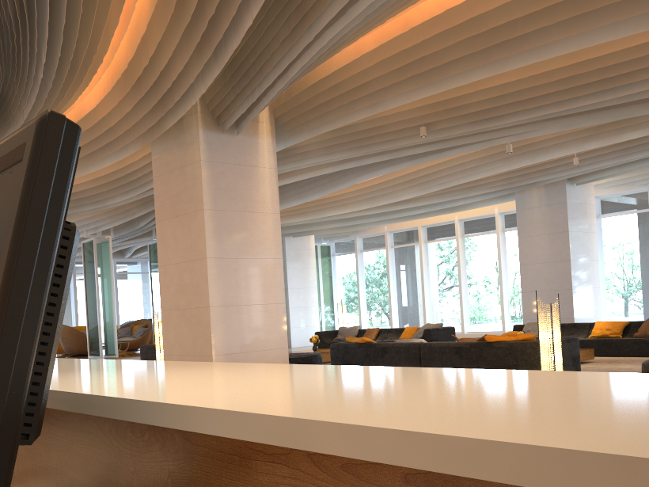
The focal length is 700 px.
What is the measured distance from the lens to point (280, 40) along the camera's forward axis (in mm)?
6798

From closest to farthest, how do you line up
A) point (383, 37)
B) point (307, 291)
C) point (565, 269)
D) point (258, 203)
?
point (383, 37), point (258, 203), point (565, 269), point (307, 291)

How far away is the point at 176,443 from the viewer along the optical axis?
0.64m

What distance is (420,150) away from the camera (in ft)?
36.9

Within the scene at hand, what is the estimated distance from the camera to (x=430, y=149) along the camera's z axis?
11137mm

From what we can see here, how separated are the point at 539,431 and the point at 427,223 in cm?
2110

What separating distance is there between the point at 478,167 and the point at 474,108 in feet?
13.5

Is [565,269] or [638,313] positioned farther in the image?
[638,313]

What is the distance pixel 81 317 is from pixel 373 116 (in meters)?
18.4

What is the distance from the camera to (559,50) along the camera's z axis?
7.19 meters

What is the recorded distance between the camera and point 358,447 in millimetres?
397

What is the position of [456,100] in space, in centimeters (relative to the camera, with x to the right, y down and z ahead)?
(177, -190, 967)

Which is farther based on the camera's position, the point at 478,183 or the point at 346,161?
the point at 478,183

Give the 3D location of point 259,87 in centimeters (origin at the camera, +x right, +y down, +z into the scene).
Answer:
(-70, -168, 780)

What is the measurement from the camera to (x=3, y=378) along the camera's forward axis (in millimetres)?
480

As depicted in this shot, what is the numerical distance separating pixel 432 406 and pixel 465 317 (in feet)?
66.5

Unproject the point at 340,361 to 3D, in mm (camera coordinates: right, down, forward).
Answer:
(253, 1837, 10826)

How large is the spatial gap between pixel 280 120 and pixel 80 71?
2858mm

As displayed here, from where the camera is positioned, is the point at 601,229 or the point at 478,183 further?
the point at 601,229

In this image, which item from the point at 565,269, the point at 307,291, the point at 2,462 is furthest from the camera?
the point at 307,291

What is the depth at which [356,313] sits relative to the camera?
77.6 ft

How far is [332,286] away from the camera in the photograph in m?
24.1

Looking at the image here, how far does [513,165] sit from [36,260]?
1321 centimetres
